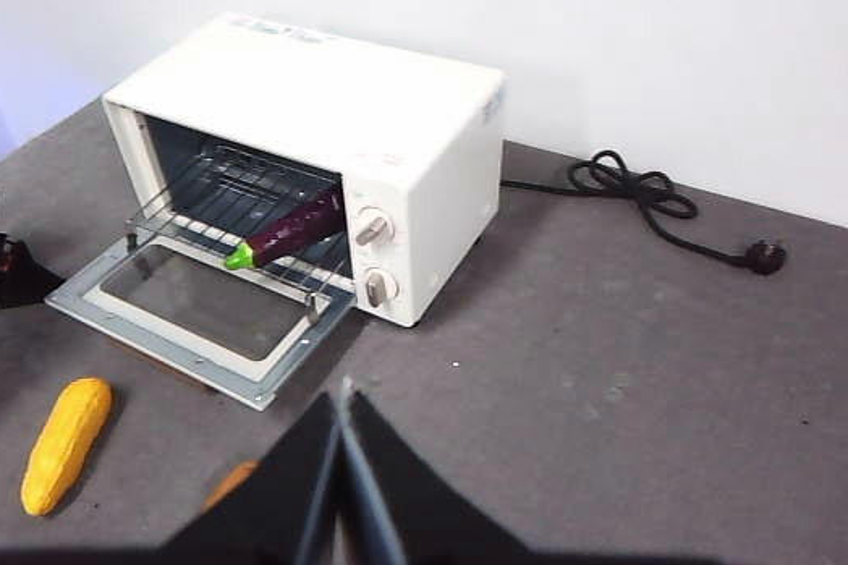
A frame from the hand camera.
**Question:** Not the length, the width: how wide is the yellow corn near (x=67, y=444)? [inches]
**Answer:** 1.9 in.

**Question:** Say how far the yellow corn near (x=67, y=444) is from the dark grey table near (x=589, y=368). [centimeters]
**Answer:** 48.5 cm.

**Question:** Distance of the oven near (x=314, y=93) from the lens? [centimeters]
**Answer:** 70.8 cm.

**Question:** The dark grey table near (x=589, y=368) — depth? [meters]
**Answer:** 0.697 m.

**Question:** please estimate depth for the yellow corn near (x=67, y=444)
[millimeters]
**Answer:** 646 mm.

